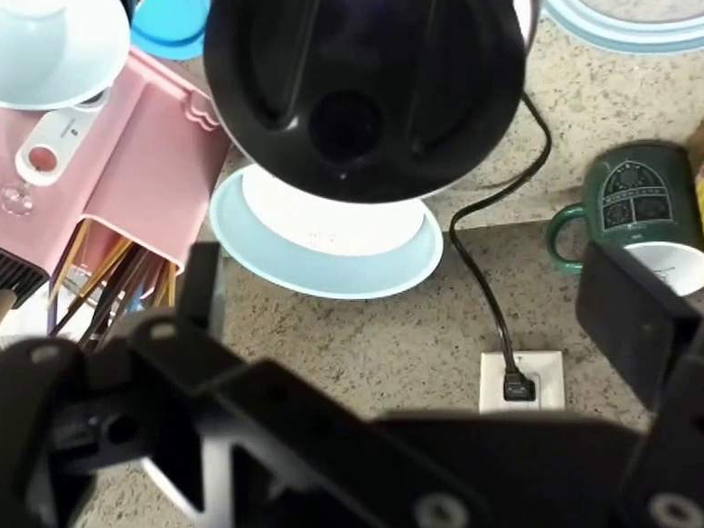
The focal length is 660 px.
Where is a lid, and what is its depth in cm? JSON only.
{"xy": [367, 59], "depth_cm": 22.9}
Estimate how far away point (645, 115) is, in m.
0.549
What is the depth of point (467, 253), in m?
0.693
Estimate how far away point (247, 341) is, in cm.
76.1
